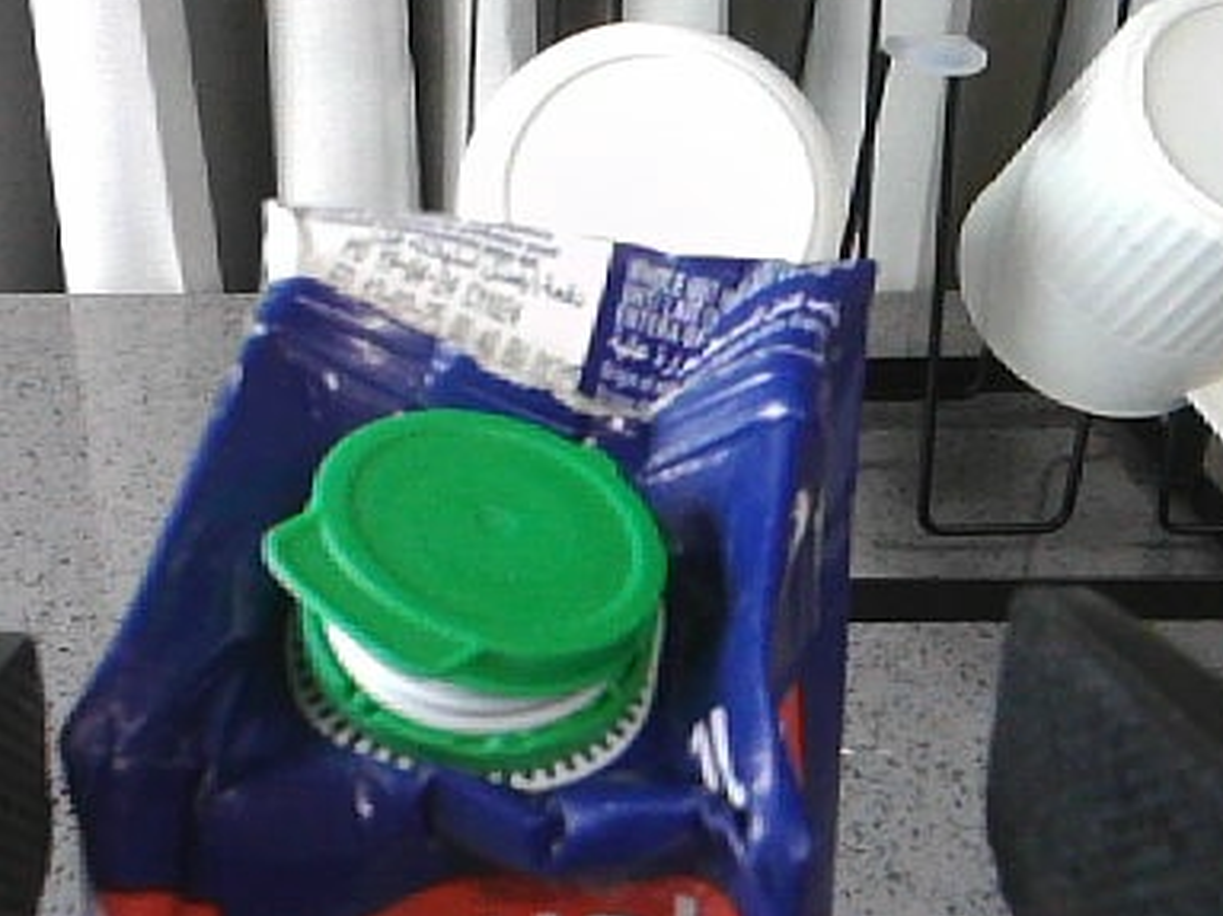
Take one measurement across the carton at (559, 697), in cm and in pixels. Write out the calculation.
Physical span ≈ 6.2 cm
Edge pixels: (94, 674), (840, 711)
Apparent span = sqrt((840 - 94)^2 + (711 - 674)^2) = 747 px
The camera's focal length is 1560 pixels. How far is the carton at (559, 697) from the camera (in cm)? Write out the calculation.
Distance = focal length * physical span / apparent span = 1560 * 6.2 / 747 = 12.9 cm
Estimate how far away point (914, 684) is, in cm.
40.4
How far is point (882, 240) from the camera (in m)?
0.555
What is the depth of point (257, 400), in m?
0.142
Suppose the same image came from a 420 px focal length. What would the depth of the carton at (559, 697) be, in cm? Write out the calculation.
Distance = focal length * physical span / apparent span = 420 * 6.2 / 747 = 3.5 cm
